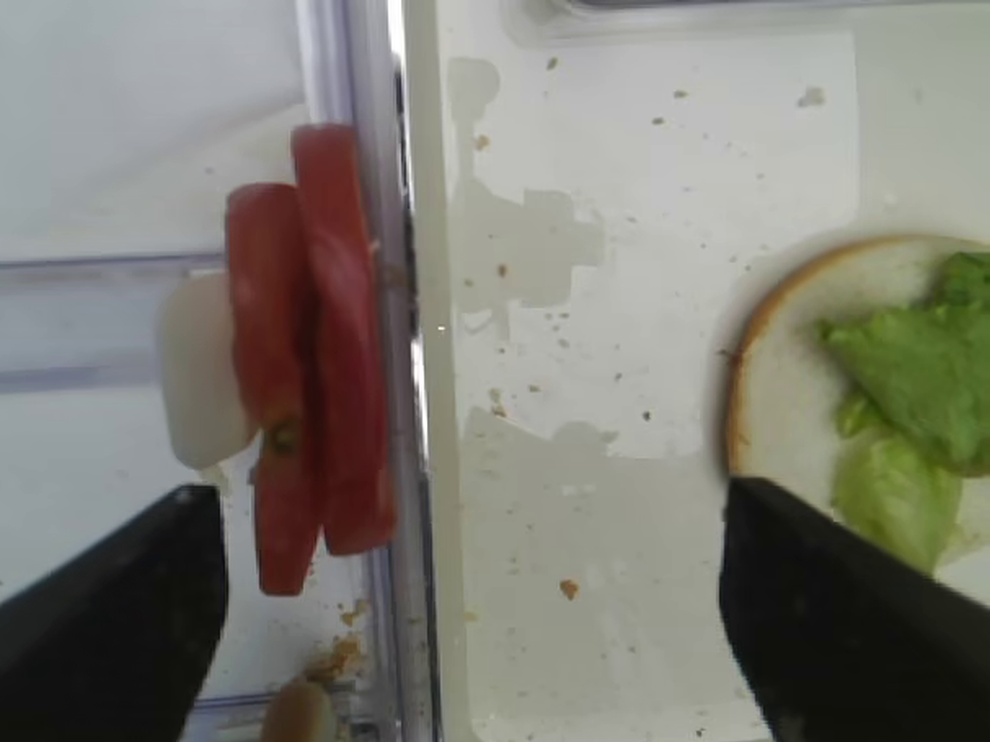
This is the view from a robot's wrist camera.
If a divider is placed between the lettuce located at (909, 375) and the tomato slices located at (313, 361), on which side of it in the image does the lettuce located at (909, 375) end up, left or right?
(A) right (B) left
A
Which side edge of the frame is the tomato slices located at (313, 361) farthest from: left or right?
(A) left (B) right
B
